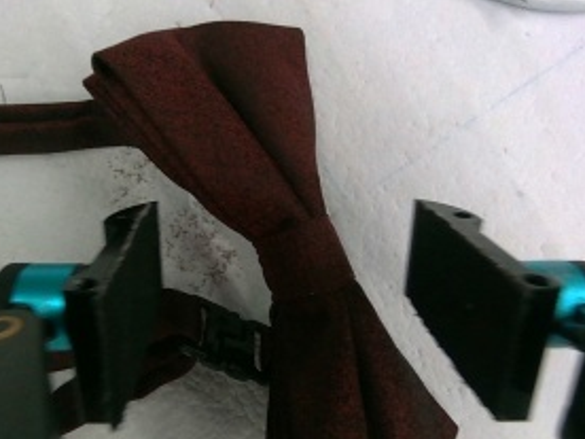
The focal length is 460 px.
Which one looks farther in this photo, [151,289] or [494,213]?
[494,213]

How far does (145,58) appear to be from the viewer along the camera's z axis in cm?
9.1

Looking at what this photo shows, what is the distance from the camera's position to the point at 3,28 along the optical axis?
11.2cm

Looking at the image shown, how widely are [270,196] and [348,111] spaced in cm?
4.6

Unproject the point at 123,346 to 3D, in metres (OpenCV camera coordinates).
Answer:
(-0.027, 0.020, 0.070)

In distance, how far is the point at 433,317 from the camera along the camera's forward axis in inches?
3.54

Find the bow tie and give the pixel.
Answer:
(266, 177)

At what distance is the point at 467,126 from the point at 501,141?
1.1cm

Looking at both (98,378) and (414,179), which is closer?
(98,378)

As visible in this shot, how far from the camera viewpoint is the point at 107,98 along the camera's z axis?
9.1 cm

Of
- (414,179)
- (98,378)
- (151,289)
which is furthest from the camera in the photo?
(414,179)

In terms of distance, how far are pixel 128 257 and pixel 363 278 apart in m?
0.07

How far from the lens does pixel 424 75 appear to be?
0.14 meters

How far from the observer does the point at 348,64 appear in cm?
13.2

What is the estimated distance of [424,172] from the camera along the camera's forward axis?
0.14 metres

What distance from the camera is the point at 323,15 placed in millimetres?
131

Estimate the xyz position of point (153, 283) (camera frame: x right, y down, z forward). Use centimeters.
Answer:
(-2.8, 1.3, 8.9)

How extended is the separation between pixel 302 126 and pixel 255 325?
50mm
